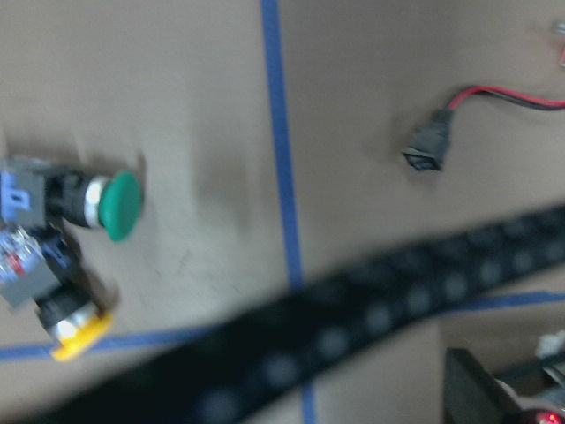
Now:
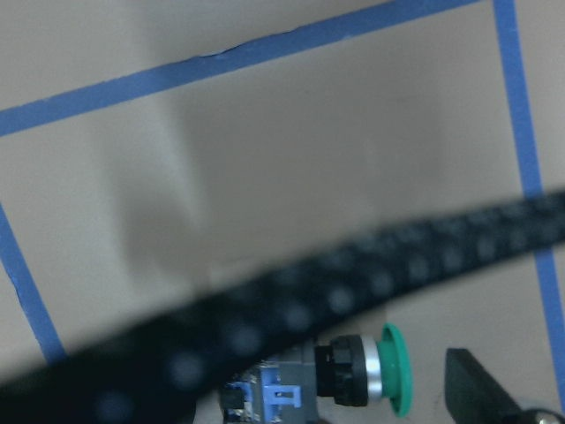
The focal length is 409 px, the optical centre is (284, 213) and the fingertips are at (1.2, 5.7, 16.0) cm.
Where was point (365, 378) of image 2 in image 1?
[82, 202]
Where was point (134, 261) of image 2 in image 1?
out of view
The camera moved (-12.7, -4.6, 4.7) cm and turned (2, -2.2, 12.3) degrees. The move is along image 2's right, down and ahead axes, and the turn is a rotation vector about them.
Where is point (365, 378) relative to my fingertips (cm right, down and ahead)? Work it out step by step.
In image 1: (82, 202)
Lens distortion: small
Without the rotation = (82, 202) rotated by (-2, 2.2, -12.3) degrees = (105, 257)
Shift in x = 105 − 365 = -260 px
Pixels from centre = 105 − 284 = -179 px
Depth = (focal length × move right − pixels from centre × move ahead) ÷ shift = (409 × (-12.7) − (-179) × 4.7) ÷ (-260) = (-5194.3 − (-841.3)) ÷ (-260) = -4353 ÷ (-260) = 16.7 cm
Right of the camera = (x − centre x) × depth ÷ focal length = (365 − 284) × 16.7 ÷ 409 = 3.3 cm
Down from the camera = (y − centre y) × depth ÷ focal length = (378 − 213) × 16.7 ÷ 409 = 6.7 cm
From the fingertips = (right, down, depth) − fingertips = (3.3, 6.7, 16.7) − (1.2, 5.7, 16.0) = (2.1, 1.0, 0.7) cm
Between the fingers? maybe
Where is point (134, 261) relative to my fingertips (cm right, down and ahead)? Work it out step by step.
In image 1: out of view, so can't triangulate
Estimated depth ≈ 19.0 cm
Right of the camera = (x − centre x) × depth ÷ focal length = (134 − 284) × 19.0 ÷ 409 = -7.0 cm
Down from the camera = (y − centre y) × depth ÷ focal length = (261 − 213) × 19.0 ÷ 409 = 2.2 cm
From the fingertips = (right, down, depth) − fingertips = (-7.0, 2.2, 19.0) − (1.2, 5.7, 16.0) = (-8.2, -3.5, 3.0) cm
Between the fingers? no
